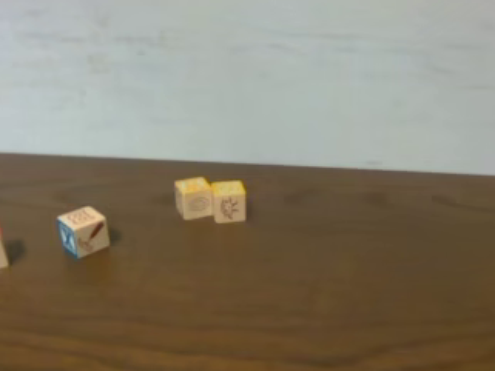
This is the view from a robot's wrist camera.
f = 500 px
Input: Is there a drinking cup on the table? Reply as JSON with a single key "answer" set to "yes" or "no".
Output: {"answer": "no"}
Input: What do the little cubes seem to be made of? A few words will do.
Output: Light-coloured wood
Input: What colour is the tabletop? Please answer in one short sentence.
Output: The tabletop is dark brown.
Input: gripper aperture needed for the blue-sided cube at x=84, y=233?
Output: Probably around 3.9 centimetres.
